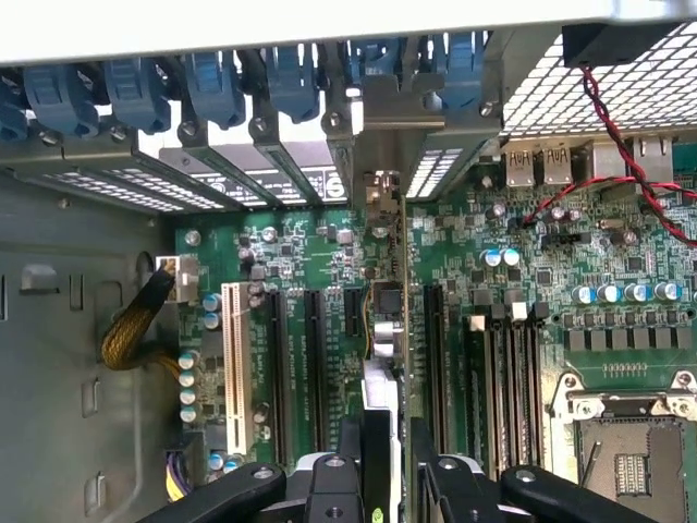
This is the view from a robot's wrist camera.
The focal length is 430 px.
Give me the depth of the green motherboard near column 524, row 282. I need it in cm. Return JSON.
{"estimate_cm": 22.0}

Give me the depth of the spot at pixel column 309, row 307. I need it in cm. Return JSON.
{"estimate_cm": 21.7}

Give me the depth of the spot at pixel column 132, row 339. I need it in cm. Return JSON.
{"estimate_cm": 16.3}

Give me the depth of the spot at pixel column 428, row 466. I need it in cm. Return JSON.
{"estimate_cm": 10.7}

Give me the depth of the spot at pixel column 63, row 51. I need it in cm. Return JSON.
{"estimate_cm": 7.7}

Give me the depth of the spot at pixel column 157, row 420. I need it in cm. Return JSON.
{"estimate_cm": 21.7}

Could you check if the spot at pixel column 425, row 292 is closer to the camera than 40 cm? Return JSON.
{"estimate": true}

